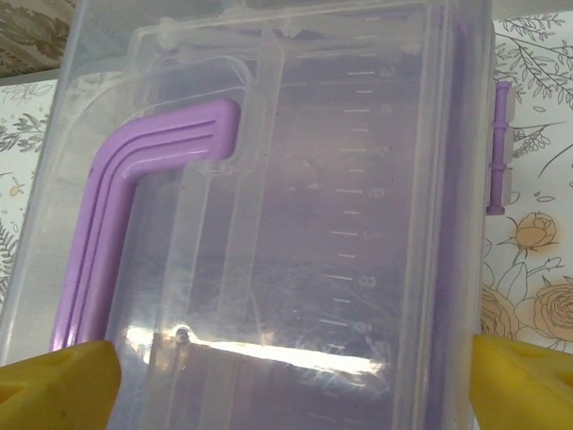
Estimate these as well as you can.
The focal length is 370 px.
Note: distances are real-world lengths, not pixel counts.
Question: What's the spatial distance between the spot at [492, 337] and the spot at [145, 188]?
Answer: The Euclidean distance from the spot at [492, 337] to the spot at [145, 188] measures 102 millimeters.

Question: Measure how far the spot at [524, 235] and the spot at [554, 170] are from each other.
Answer: The estimated distance from the spot at [554, 170] to the spot at [524, 235] is 37 millimeters.

Question: Judging from the image, how far is the spot at [534, 9] from the spot at [128, 160]?
Answer: The distance separating the spot at [534, 9] and the spot at [128, 160] is roughly 234 millimeters.

Question: How much larger is the depth of the spot at [534, 9] than that of the spot at [145, 188]?
Answer: The depth gap between the spot at [145, 188] and the farther spot at [534, 9] is 94 millimeters.

Question: How far away from the viewer does the spot at [570, 369] sit?
Answer: The depth of the spot at [570, 369] is 71 millimeters.

Question: The spot at [524, 235] further away than the spot at [128, 160]?
Answer: Yes

Question: Work out which of the spot at [492, 337] and the spot at [554, 170] is closer to the camera.
Answer: Between the spot at [554, 170] and the spot at [492, 337], the nearer to the camera turns out to be the spot at [492, 337].

